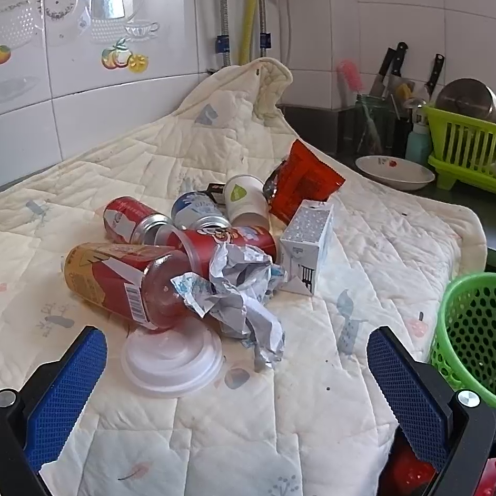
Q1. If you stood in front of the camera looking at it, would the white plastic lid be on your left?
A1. No.

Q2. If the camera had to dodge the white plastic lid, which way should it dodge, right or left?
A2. Right.

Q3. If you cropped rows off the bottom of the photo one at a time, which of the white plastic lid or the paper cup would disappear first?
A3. The white plastic lid.

